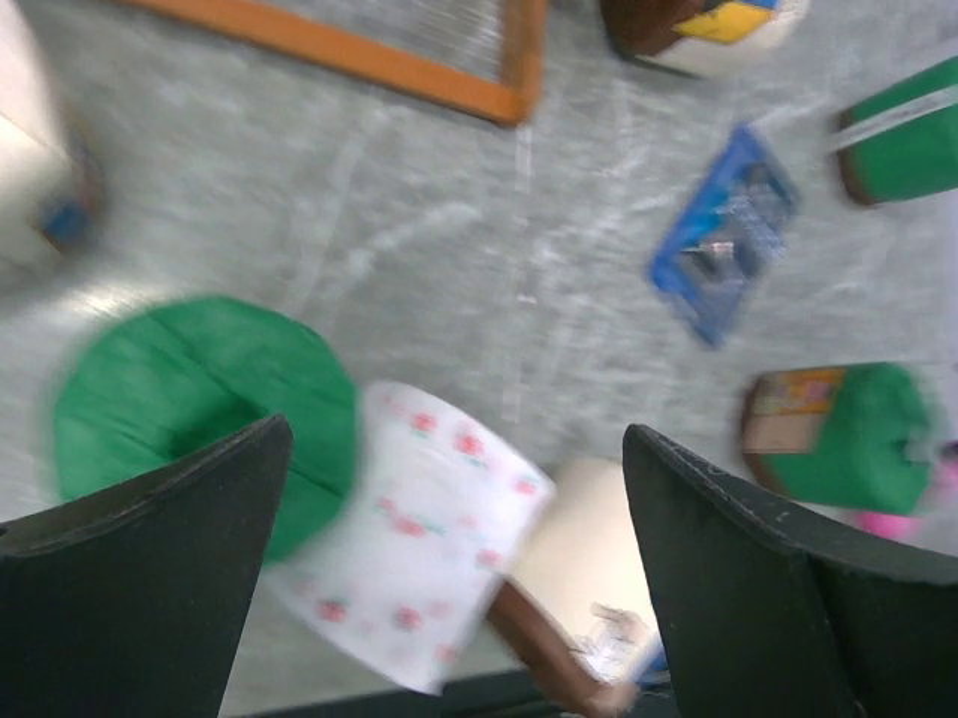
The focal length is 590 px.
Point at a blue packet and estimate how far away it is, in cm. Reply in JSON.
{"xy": [723, 243], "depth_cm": 48.4}
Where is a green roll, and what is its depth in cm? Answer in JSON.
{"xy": [843, 434], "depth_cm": 41.3}
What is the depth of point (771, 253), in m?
0.495
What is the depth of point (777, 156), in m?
0.549
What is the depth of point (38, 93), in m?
0.195
